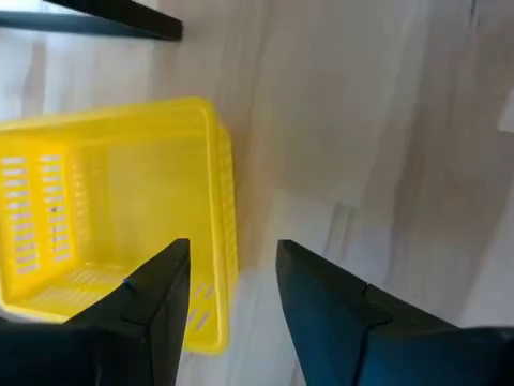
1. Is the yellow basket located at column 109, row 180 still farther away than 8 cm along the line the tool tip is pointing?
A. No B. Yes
B. Yes
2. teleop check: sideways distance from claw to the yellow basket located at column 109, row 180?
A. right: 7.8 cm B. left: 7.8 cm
B. left: 7.8 cm
